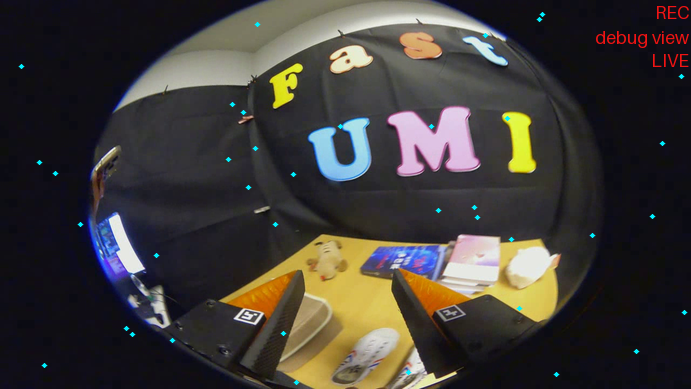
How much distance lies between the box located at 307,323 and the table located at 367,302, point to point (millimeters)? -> 230
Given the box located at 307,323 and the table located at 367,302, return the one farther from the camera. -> table
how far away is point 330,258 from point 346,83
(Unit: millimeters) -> 978
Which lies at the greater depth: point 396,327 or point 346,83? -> point 346,83
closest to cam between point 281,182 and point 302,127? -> point 302,127
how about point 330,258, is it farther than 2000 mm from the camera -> no
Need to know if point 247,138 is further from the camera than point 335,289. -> yes
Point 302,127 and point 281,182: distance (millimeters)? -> 458
